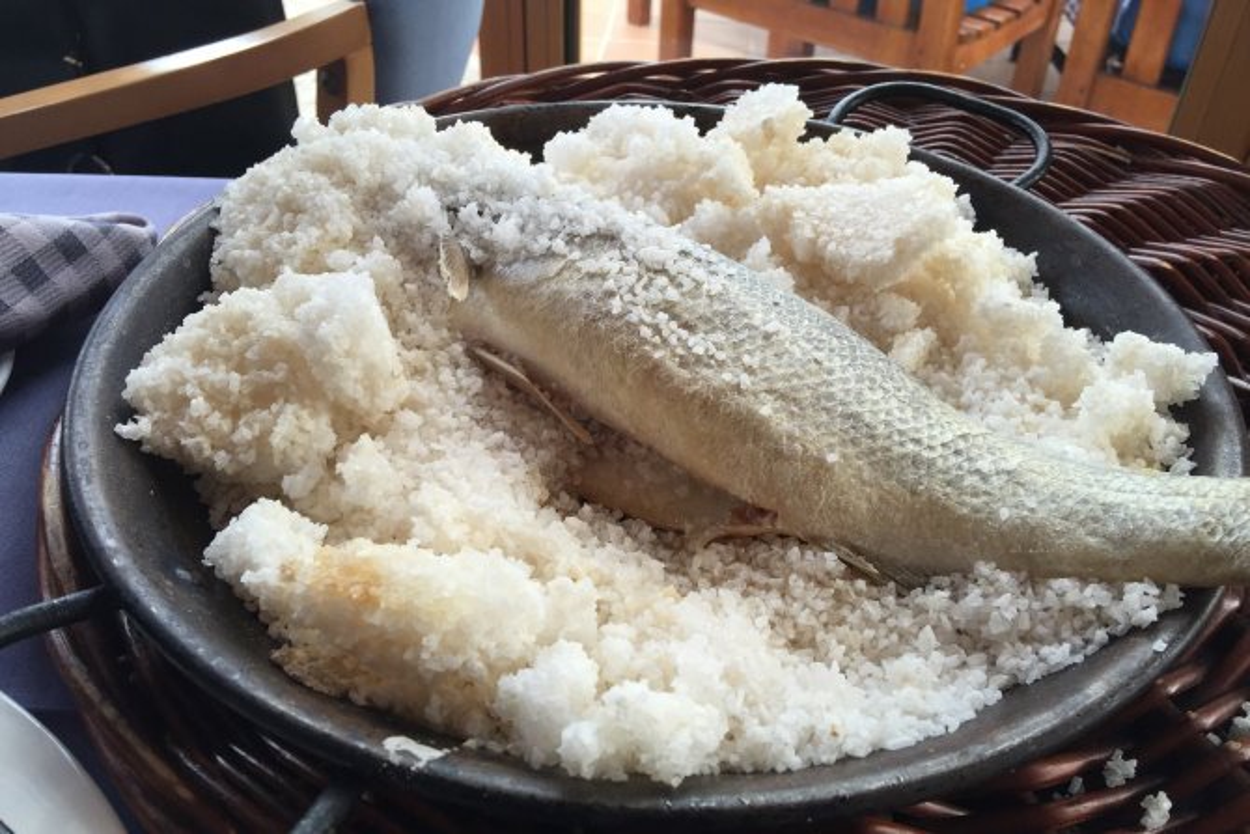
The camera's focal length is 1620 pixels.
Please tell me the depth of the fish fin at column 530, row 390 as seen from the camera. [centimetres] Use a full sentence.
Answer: Relative to the camera, the fish fin at column 530, row 390 sits at a depth of 48.4 centimetres.
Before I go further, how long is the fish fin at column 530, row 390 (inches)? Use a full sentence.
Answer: At full length, the fish fin at column 530, row 390 measures close to 1.9 inches.
